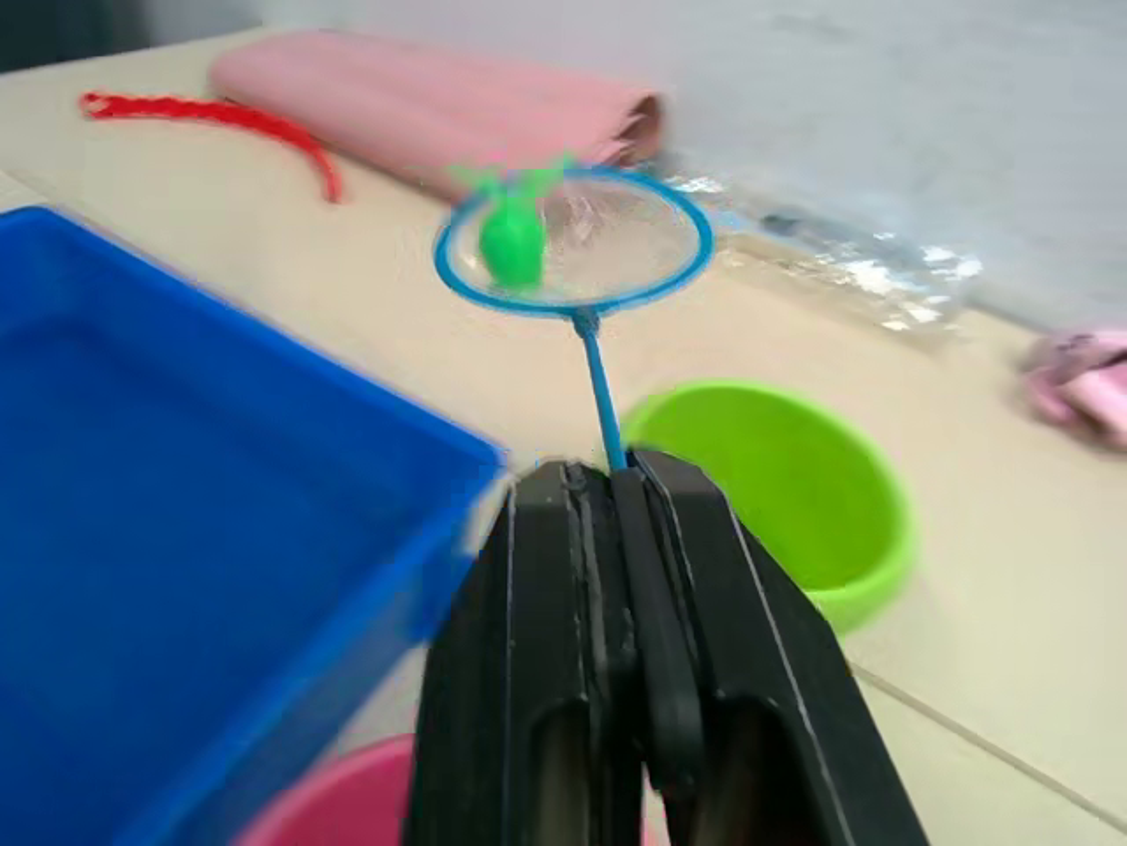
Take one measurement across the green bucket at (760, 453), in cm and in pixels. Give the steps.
True span ≈ 10.2 cm
Opposite edges: (683, 384), (902, 581)
Apparent span = √((902 − 683)² + (581 − 384)²) = 295 px
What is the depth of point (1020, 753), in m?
0.28
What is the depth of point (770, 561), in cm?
6.7
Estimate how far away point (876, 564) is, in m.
0.24
